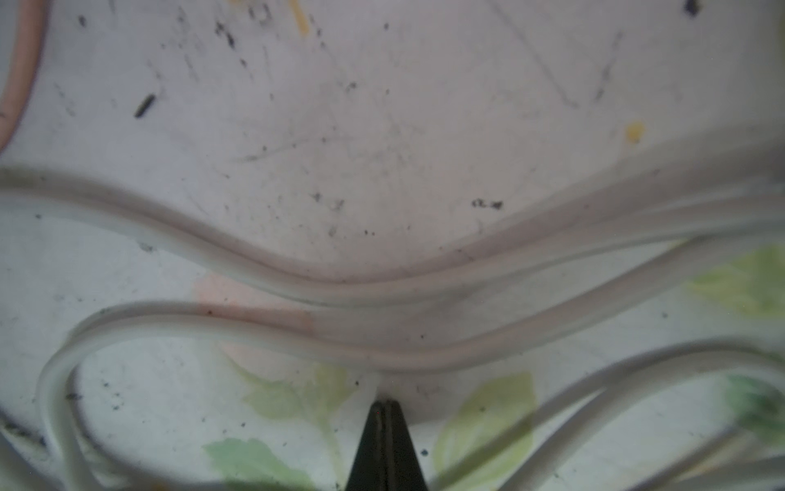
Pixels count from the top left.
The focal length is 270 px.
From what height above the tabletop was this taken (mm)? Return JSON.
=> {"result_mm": 78}
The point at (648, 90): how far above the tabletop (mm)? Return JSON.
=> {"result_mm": 0}
